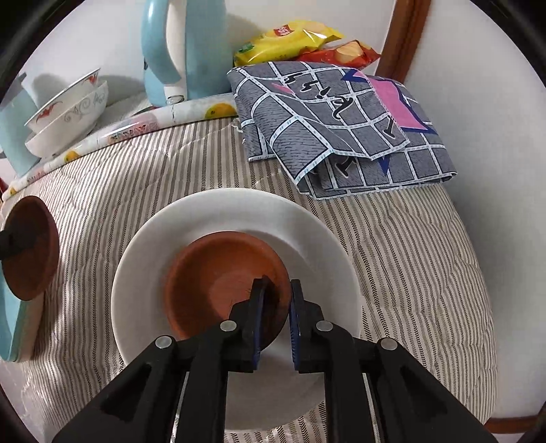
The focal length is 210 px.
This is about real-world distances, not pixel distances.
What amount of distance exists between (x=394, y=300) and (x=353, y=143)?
0.153 meters

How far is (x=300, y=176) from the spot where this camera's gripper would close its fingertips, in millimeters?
79

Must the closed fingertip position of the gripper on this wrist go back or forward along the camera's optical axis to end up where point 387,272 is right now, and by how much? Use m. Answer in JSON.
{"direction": "forward", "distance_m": 0.033}

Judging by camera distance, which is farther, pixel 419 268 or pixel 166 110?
pixel 166 110

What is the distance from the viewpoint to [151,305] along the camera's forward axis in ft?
0.312

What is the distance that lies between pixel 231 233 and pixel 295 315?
56 mm

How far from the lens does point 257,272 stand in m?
0.119

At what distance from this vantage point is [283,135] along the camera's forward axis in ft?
0.495

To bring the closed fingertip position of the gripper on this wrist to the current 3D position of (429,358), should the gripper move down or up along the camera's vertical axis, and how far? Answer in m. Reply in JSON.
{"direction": "down", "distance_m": 0.076}

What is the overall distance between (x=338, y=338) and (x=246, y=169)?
0.571 feet

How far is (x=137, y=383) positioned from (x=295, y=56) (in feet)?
1.275

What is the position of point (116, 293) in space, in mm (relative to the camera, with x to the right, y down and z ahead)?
(-80, 30, 79)

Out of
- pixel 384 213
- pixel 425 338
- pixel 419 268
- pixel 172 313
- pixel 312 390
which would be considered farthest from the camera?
pixel 384 213

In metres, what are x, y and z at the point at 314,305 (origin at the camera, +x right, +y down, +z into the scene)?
(0.017, 0.034, 0.093)

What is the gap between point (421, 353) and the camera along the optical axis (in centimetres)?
12.7

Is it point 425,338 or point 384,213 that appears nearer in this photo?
point 425,338

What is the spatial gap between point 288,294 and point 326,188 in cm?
11.5

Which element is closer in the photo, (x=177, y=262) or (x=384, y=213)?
(x=177, y=262)

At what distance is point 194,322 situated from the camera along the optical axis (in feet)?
0.344

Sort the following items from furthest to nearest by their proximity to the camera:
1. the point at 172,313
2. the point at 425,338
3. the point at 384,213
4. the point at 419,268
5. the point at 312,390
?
the point at 384,213, the point at 419,268, the point at 425,338, the point at 172,313, the point at 312,390

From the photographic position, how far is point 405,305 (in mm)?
150

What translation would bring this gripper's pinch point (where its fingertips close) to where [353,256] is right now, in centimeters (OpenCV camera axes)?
(6.3, -1.6, 3.9)

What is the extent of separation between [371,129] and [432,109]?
275 millimetres

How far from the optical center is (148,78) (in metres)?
0.200

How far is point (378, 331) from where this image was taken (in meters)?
0.138

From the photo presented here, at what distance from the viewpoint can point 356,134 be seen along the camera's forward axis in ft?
0.647

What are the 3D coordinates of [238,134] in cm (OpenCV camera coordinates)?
(-4.7, -11.6, 22.6)
